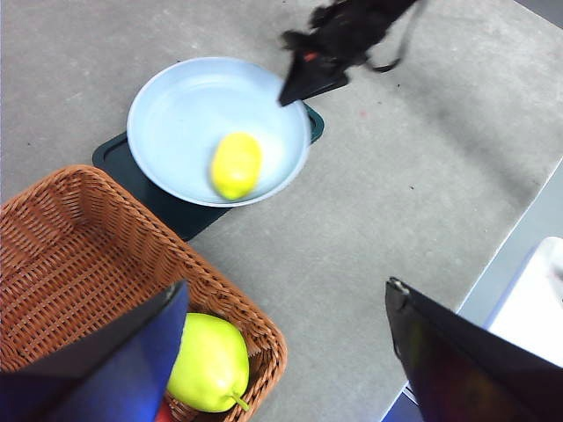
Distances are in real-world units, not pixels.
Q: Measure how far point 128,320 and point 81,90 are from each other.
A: Approximately 525 mm.
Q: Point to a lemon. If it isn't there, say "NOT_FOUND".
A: 236,164
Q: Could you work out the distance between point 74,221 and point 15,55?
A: Approximately 292 mm.
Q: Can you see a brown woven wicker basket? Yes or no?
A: Yes.
